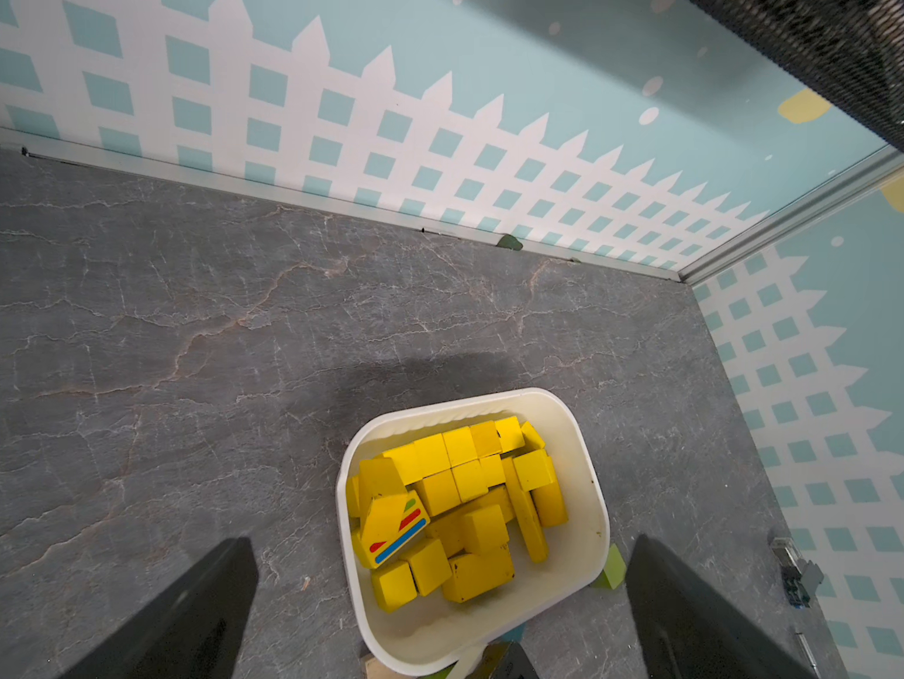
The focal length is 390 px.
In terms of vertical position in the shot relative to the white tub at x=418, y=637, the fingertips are further up.
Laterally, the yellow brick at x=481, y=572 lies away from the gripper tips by 0.037 meters right.
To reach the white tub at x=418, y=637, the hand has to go left.
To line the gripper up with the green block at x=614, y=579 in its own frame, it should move 0.174 meters right and 0.282 meters down.
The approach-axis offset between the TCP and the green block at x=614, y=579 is 0.183 meters.
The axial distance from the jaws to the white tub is 0.107 meters.
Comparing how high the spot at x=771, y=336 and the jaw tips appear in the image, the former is higher.
